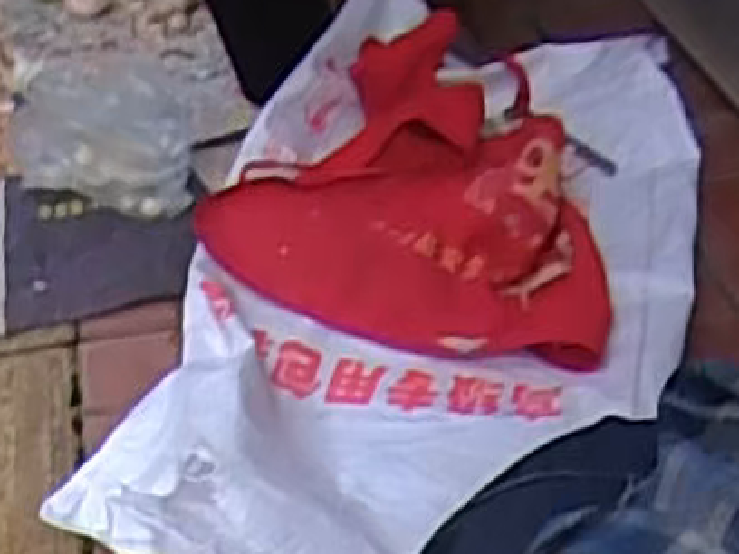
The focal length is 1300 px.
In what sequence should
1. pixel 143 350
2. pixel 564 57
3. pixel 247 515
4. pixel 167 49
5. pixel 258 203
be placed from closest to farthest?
pixel 247 515 → pixel 143 350 → pixel 258 203 → pixel 564 57 → pixel 167 49

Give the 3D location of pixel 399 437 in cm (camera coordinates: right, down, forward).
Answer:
(2.5, 13.5, 109.7)

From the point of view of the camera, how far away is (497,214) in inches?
50.52

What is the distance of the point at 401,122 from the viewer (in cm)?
139.7

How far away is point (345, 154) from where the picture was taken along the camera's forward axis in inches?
55.18

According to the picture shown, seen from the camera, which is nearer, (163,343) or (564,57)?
(163,343)

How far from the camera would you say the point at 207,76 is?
1629mm

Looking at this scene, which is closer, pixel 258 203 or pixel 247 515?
pixel 247 515

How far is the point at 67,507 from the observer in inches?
39.84

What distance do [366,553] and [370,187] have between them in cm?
49.0

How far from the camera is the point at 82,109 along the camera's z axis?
1.411 meters

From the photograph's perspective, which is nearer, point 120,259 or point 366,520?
point 366,520

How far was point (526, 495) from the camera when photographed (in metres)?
0.412

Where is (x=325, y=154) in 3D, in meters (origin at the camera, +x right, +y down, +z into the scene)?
(-0.048, -0.133, 1.418)

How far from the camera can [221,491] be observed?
3.140ft

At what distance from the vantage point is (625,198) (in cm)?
140.2

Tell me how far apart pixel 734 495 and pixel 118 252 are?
1043 millimetres

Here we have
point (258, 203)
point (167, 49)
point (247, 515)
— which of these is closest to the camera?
point (247, 515)

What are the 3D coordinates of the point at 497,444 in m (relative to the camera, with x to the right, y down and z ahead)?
(0.105, 0.138, 1.079)

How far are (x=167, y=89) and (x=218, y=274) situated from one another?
1.060ft

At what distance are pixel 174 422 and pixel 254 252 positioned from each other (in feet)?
1.019

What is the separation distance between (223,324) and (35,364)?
0.193m

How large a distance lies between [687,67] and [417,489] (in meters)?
0.739
